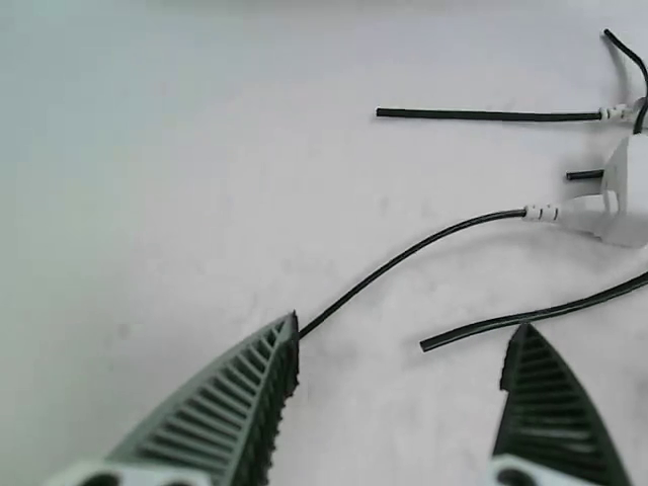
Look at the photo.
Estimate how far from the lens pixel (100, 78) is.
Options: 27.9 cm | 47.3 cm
27.9 cm
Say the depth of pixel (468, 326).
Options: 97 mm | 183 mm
183 mm
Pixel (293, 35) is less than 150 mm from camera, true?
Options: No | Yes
No
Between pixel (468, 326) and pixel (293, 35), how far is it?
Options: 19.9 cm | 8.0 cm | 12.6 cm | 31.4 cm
19.9 cm
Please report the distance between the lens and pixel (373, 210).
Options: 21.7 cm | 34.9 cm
21.7 cm
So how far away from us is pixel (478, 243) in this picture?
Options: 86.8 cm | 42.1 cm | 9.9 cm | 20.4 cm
20.4 cm
